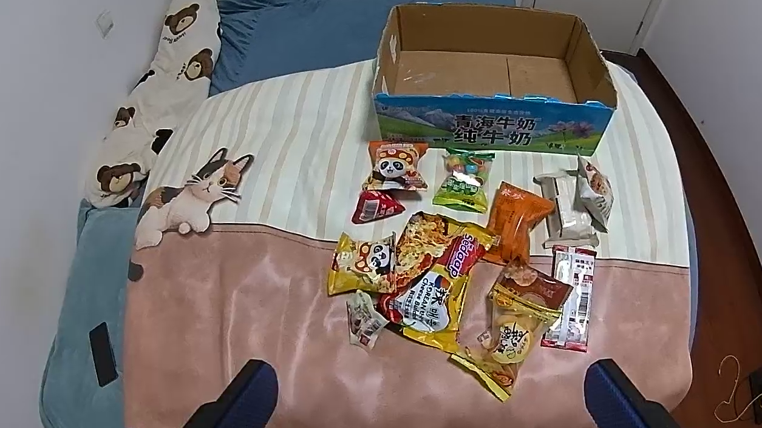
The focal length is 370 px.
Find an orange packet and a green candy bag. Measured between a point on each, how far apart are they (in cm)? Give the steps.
Orange packet: pixel (516, 222), depth ≈ 47.5 cm
Green candy bag: pixel (465, 179), depth ≈ 50.6 cm
Difference in the image plane ≈ 8.8 cm
Depth difference = 50.6 − 47.5 = 3.1 cm
Total distance = √(difference in the image plane² + depth difference²) = √(8.8² + 3.1²) = 9.3 cm
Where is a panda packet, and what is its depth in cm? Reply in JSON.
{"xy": [394, 168], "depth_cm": 48.3}
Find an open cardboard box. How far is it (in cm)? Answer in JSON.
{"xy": [491, 125], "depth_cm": 47.9}
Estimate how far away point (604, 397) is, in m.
0.099
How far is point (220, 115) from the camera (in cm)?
55.2
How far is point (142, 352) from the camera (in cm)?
40.2
